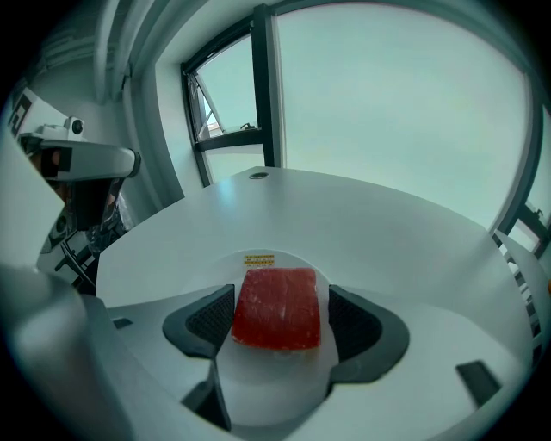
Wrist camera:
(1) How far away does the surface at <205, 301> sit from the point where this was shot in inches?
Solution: 2.4 in
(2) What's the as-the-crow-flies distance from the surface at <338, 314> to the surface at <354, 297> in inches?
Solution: 0.7 in
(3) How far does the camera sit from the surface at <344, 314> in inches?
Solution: 2.4 in
